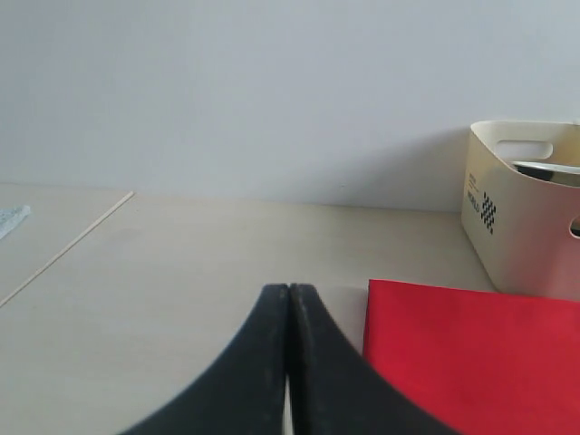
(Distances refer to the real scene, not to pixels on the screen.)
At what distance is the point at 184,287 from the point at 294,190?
252mm

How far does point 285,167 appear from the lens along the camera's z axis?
2.193ft

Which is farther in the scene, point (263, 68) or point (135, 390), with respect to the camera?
point (263, 68)

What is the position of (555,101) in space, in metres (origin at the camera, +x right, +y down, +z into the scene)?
(0.340, -0.122, 0.573)

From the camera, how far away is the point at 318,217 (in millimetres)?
654

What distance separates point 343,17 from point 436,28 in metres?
0.115

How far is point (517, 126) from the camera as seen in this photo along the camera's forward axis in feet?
1.946

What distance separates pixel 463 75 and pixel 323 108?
0.598 ft

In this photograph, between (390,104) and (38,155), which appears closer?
(390,104)

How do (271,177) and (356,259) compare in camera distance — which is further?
(271,177)

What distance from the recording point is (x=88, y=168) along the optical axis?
2.351 feet

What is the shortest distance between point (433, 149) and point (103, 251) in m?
0.460

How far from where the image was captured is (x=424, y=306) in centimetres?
43.2

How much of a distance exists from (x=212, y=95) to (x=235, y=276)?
0.266 meters

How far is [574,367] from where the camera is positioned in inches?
14.27

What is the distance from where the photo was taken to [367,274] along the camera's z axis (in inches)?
20.55

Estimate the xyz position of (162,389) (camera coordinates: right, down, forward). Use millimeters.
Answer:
(-103, 158, 370)

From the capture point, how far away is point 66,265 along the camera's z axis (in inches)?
21.10

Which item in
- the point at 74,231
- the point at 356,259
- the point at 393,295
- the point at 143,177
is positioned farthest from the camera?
the point at 143,177

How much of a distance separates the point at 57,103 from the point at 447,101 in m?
0.558

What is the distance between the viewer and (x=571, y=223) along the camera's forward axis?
0.418 metres

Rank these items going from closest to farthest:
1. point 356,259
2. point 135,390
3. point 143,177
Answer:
point 135,390 < point 356,259 < point 143,177

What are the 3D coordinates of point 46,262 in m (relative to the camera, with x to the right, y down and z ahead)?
(-0.291, 0.078, 0.542)
